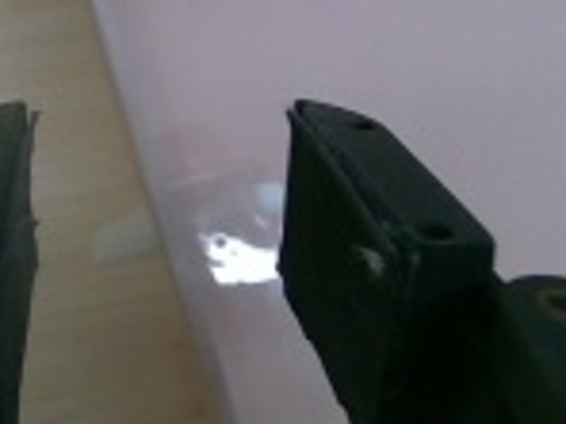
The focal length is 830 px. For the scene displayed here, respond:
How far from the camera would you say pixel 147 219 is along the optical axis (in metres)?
0.23

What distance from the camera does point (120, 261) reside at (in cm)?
22.6

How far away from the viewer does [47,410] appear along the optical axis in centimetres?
21.7

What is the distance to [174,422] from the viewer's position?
232mm

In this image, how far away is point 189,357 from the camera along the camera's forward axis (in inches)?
9.19

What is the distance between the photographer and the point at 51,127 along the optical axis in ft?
0.72
